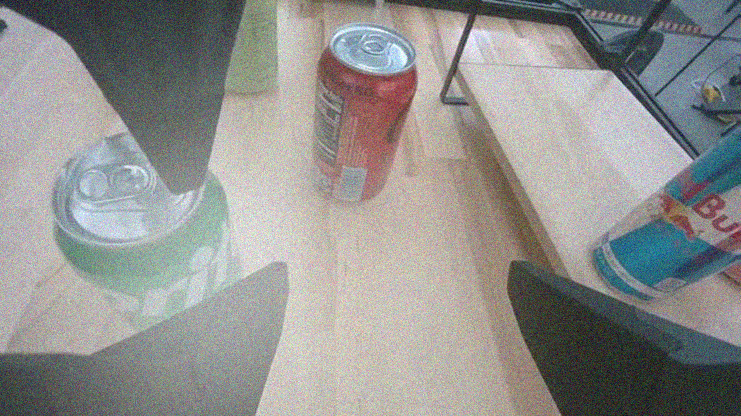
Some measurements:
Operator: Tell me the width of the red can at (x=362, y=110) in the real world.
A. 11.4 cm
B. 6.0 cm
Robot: B. 6.0 cm
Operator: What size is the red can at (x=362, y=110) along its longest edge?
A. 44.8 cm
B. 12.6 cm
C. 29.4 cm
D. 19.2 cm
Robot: B. 12.6 cm
